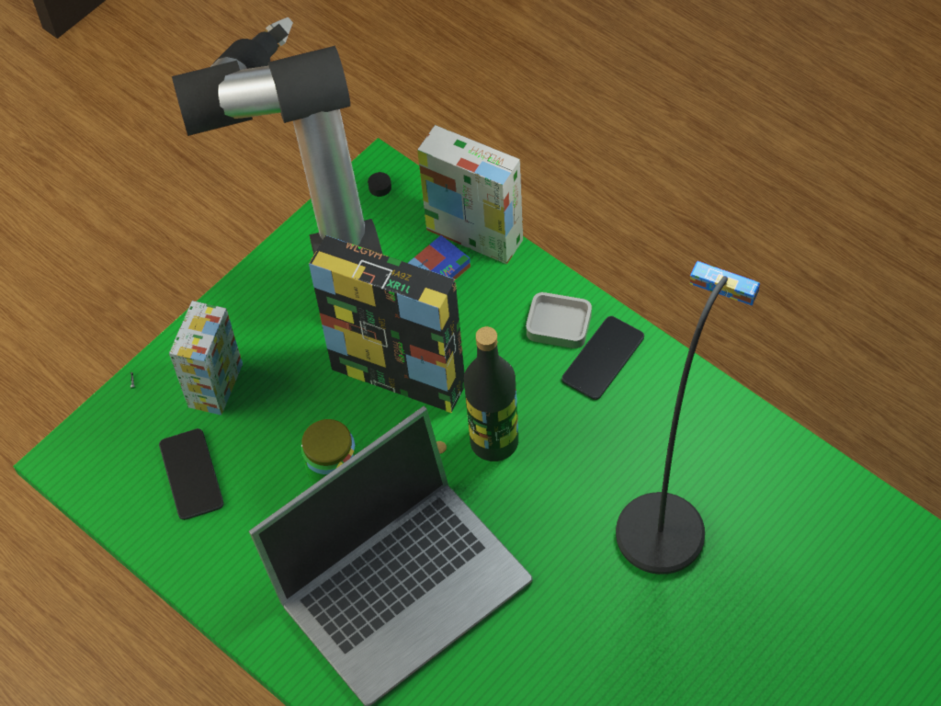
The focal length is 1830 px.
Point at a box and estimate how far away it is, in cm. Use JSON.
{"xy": [390, 323], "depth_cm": 271.3}
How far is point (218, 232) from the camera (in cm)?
410.1
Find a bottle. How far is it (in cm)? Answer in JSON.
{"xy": [491, 401], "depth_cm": 266.4}
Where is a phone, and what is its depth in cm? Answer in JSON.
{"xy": [603, 358], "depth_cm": 289.9}
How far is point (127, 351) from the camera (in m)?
3.944
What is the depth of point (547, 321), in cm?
294.7
